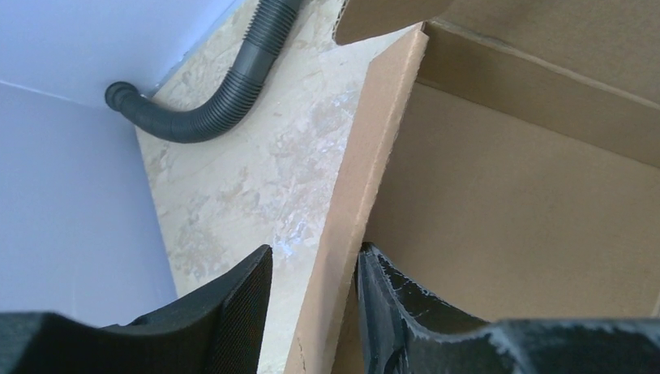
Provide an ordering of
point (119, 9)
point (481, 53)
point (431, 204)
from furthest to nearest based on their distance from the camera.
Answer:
point (119, 9) → point (431, 204) → point (481, 53)

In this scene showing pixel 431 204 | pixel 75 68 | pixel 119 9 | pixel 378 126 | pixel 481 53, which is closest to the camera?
pixel 378 126

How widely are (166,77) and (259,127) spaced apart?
248 millimetres

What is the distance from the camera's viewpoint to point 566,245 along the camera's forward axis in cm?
21.7

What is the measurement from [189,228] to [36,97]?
0.32 m

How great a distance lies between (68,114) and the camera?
1.888 ft

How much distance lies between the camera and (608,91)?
16.0 cm

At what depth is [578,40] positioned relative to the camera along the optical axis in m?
0.14

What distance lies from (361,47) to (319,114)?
89 millimetres

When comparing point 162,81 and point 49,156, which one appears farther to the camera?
point 162,81

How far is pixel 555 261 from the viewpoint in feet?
0.71

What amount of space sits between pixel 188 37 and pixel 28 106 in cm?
26.0

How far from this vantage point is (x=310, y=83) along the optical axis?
0.42 metres

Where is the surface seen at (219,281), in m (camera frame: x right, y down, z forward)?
(-0.033, 0.028, 0.103)

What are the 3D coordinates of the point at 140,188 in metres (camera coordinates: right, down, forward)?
(-0.318, 0.003, 0.589)

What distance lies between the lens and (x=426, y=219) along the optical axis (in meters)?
0.20

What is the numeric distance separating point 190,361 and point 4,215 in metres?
0.53

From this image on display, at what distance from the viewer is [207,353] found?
74 mm

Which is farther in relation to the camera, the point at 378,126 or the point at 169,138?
the point at 169,138

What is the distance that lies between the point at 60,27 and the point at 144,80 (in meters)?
0.14

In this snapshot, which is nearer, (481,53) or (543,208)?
(481,53)

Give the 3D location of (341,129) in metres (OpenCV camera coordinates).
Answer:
(0.014, -0.066, 0.398)

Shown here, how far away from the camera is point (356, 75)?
39.2cm
